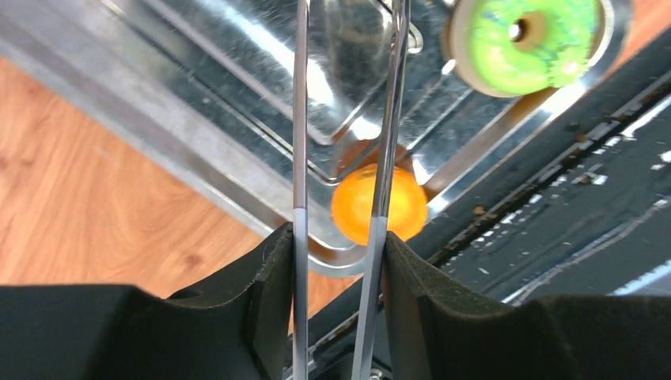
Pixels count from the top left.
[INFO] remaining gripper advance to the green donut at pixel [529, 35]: 9.6 centimetres.
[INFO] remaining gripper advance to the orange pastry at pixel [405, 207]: 5.5 centimetres.
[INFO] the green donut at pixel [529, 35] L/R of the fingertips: Right.
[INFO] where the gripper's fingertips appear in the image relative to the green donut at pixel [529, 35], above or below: Below.
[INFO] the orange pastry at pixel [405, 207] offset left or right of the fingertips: Right by 4.1 centimetres.
